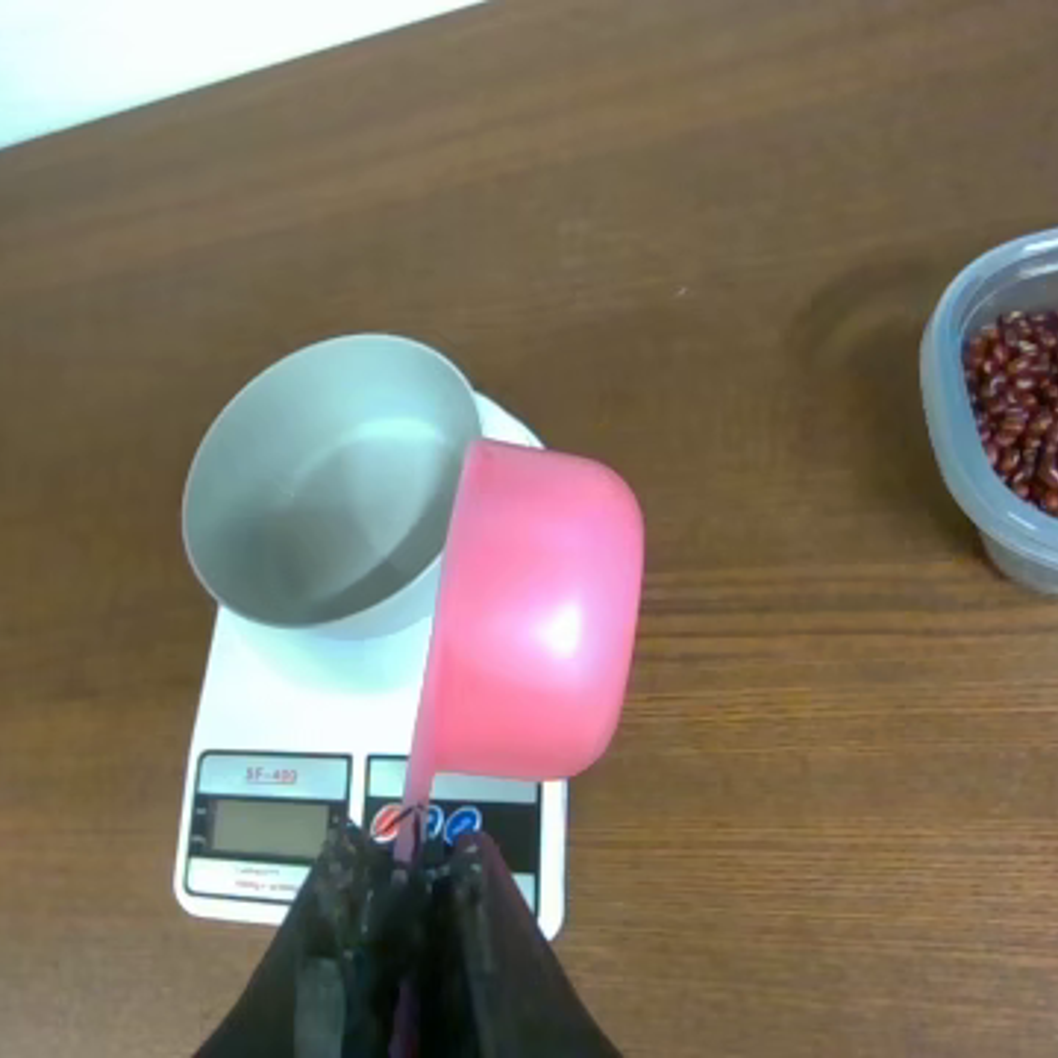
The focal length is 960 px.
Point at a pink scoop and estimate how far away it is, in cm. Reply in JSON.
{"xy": [542, 559], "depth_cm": 10.8}
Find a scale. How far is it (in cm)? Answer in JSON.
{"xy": [307, 695], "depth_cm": 38.0}
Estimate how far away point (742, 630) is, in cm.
35.7
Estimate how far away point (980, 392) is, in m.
0.307
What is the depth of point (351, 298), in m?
0.507
